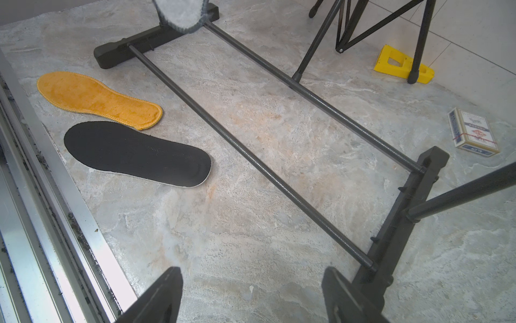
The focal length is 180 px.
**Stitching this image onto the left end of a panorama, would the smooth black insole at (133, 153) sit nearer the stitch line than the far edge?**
No

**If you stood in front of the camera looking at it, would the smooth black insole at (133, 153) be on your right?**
Yes

